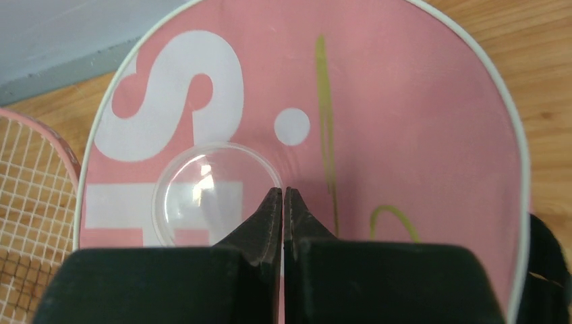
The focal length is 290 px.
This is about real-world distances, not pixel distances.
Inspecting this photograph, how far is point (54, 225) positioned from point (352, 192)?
210 millimetres

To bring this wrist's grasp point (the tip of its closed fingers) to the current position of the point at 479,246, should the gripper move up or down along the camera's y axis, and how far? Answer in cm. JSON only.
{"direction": "down", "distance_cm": 1.8}

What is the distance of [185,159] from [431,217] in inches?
5.17

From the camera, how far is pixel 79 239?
0.180 metres

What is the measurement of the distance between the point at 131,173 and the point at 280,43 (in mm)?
116

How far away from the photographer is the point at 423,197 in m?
0.132

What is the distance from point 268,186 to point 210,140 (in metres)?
0.043

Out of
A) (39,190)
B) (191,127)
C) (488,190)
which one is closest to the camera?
(488,190)

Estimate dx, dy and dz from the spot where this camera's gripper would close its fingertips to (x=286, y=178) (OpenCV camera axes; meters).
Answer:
(0.008, -0.008, 0.006)

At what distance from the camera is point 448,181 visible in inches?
5.07

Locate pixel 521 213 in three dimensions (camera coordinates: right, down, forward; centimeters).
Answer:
(9.7, 2.2, 11.6)

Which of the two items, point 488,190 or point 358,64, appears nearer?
point 488,190

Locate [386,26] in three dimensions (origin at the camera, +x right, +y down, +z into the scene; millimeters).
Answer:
(51, -66, 142)

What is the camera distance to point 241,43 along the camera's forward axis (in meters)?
0.163

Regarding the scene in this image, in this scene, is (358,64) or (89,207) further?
(89,207)

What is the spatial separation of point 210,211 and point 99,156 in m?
0.081

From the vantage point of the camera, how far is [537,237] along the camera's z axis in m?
0.117

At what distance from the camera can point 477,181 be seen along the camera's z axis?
0.408 ft

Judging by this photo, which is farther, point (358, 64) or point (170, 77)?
point (170, 77)

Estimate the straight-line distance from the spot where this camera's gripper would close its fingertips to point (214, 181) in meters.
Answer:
0.036

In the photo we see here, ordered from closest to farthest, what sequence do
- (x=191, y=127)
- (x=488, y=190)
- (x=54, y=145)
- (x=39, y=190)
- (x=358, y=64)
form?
(x=488, y=190) < (x=358, y=64) < (x=191, y=127) < (x=54, y=145) < (x=39, y=190)

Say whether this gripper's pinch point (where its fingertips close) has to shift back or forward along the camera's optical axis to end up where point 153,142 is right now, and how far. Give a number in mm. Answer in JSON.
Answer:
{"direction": "forward", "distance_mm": 23}

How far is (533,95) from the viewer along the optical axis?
0.141 m

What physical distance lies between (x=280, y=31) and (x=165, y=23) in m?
0.073

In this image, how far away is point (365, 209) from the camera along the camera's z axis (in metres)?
0.140

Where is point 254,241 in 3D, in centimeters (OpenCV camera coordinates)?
(-0.8, 2.3, 8.0)

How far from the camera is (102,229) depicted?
178mm
